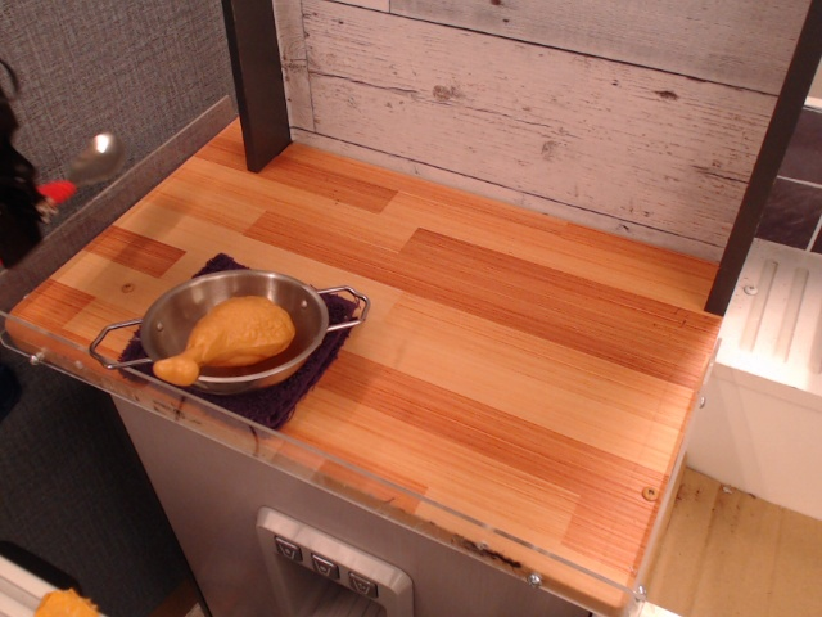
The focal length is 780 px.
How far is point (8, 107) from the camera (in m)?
0.408
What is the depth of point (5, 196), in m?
0.401
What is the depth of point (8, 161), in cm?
39.1
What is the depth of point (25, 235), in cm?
43.4
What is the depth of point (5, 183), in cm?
40.1
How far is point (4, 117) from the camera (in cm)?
40.7
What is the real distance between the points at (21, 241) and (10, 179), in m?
0.059
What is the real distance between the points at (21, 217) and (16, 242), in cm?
1.4
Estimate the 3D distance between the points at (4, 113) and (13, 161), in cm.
3.5
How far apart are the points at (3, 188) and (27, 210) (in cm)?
1.7
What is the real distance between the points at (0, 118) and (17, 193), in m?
0.041
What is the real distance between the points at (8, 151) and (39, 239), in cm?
6.3
